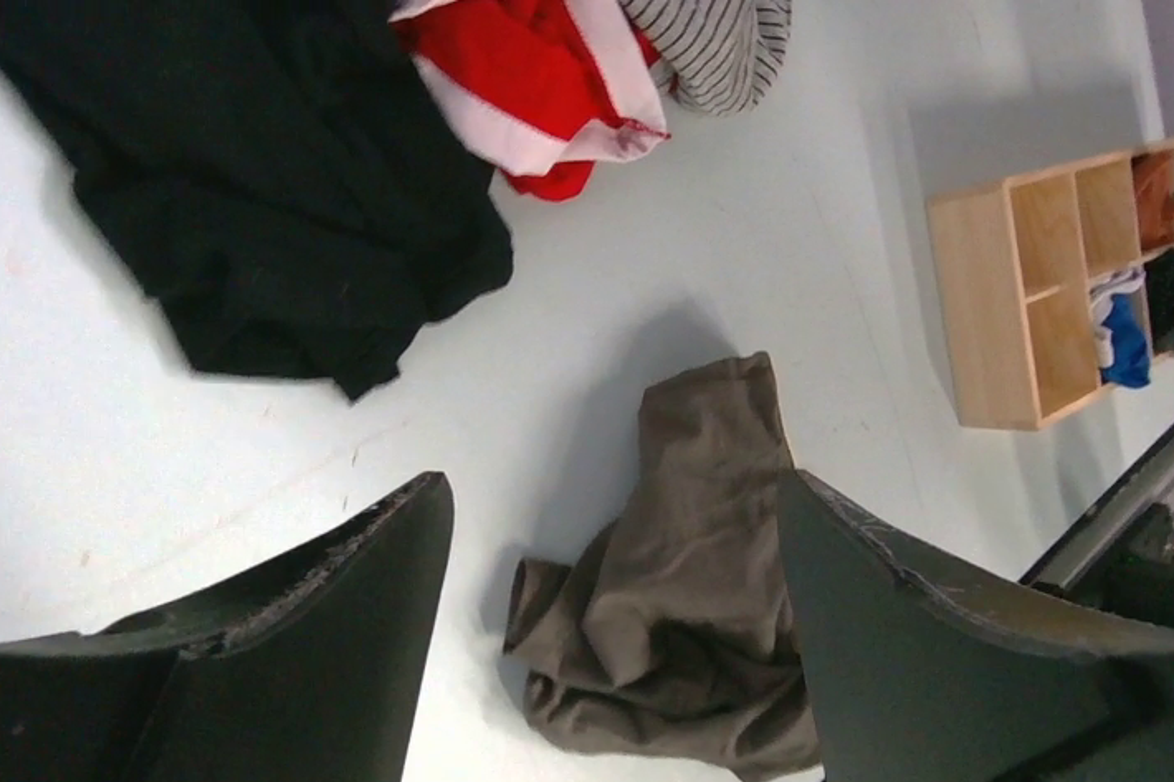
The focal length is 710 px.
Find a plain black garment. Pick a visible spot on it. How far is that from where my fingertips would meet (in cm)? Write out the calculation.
Where the fingertips would meet: at (610, 489), depth ≈ 14.9 cm
Plain black garment: at (280, 182), depth ≈ 24.5 cm
Forward = object depth − fingertip depth = 24.5 − 14.9 = 9.6 cm
Right of the fingertips ≈ -11.6 cm
Down from the fingertips ≈ -9.3 cm
Distance = √(forward² + right² + down²) = √(9.6² + (-11.6)² + (-9.3)²) = 17.7 cm
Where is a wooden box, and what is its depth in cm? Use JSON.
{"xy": [1034, 232], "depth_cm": 48.7}
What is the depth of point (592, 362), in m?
0.344
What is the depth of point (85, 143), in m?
0.235
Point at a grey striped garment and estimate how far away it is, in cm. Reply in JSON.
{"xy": [718, 40], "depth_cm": 30.3}
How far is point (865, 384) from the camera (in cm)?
44.3
